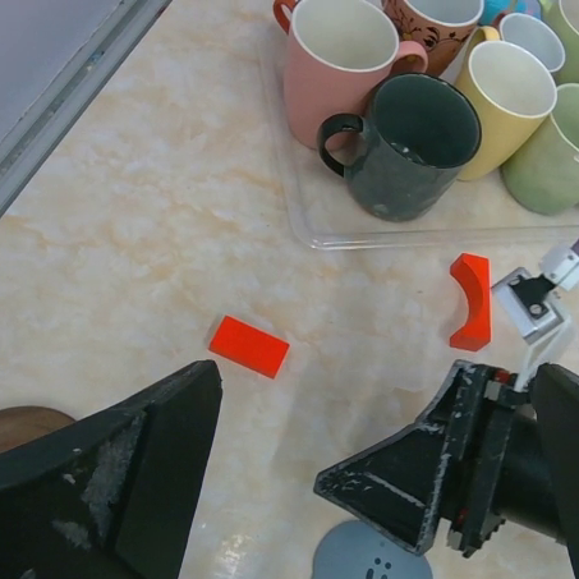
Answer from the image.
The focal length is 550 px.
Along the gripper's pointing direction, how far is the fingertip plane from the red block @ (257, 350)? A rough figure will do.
14 cm

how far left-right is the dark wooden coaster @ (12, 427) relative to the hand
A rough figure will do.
left 22 cm

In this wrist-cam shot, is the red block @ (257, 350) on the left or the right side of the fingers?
left

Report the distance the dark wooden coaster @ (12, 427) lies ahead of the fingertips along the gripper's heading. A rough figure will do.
7 cm

